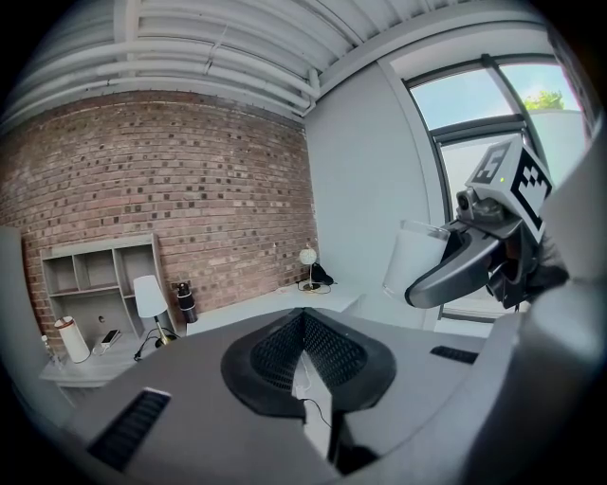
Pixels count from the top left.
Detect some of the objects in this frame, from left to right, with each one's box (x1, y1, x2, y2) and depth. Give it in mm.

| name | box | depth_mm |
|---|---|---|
| black water bottle | [177, 283, 197, 323] | 668 |
| white table lamp | [300, 244, 321, 292] | 1031 |
| black bag | [311, 262, 335, 286] | 1292 |

